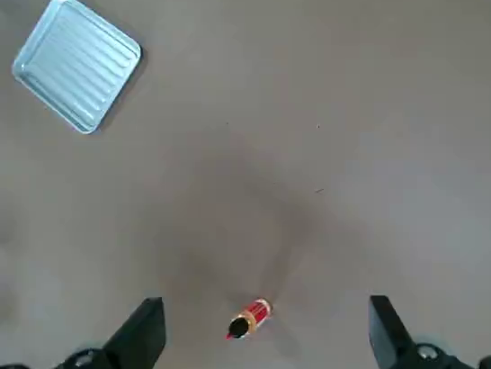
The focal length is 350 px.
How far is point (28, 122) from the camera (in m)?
0.70
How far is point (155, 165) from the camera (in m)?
0.62
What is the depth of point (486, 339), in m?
0.47
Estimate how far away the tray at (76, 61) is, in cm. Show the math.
Real size ≈ 20.1 cm
Edge pixels: (47, 104), (103, 19)
Apparent size = sqrt((103 - 47)^2 + (104 - 19)^2) = 102 px
Distance = focal length * real size / apparent size = 350 * 20.1 / 102 = 69.0 cm
